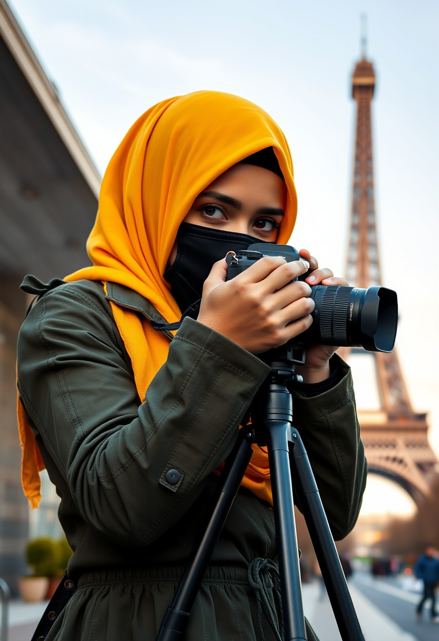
**Question:** What distance is there between the yellow hijab at column 156, row 219 and the lens focus ring at column 332, row 313 in m?
**Answer:** The distance is about 0.30 meters.

**Question:** Let me know the depth of the dslr camera at column 335, row 306. In m, please.
**Answer:** Close to 1.14 meters.

**Question:** Before I go further, how long is the lens focus ring at column 332, row 313 in m?
**Answer:** 0.06 meters, roughly.

**Question:** The black face mask at column 200, row 258 — depth in m?
**Answer:** It's 1.28 meters away.

